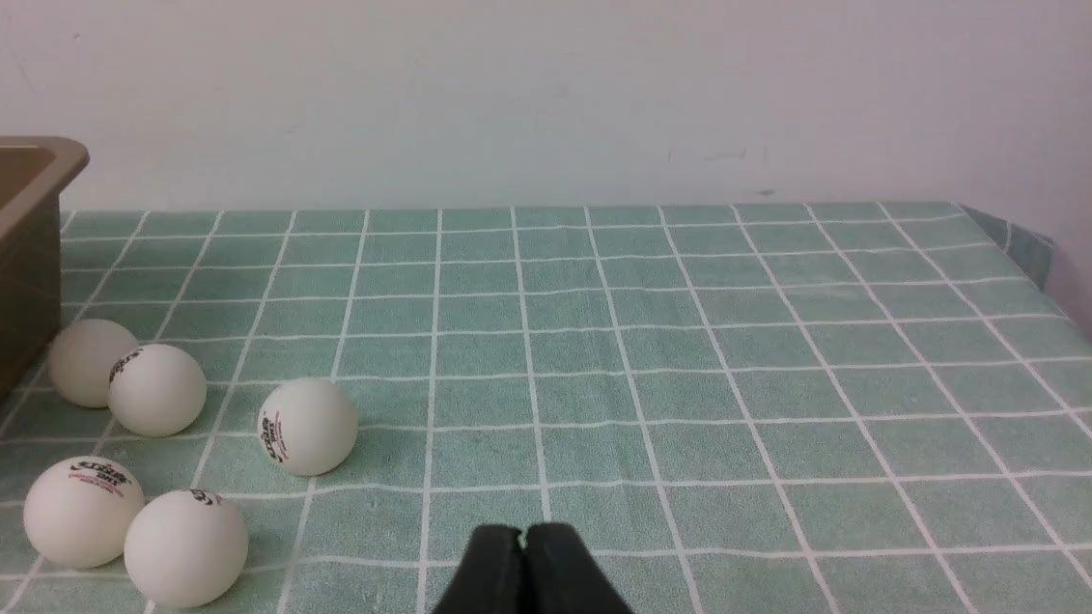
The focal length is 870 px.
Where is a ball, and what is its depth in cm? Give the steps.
Position in the image: (83, 500)
Endpoints: (56, 563), (104, 459)
Apparent size = √((104 - 56)² + (563 - 459)²) = 115 px
Physical size ≈ 3.9 cm
Depth = focal length · physical size / apparent size = 870 · 3.9 / 115 = 29.5 cm
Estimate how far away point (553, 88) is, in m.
0.54
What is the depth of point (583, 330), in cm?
46.2
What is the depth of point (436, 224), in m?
0.57
